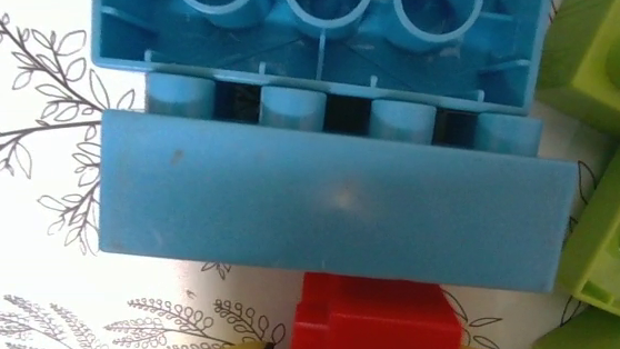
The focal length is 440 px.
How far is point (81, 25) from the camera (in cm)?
8.1
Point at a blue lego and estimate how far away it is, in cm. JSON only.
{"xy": [349, 43], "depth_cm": 8.0}
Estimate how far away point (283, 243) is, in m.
0.058
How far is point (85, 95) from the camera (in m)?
0.083
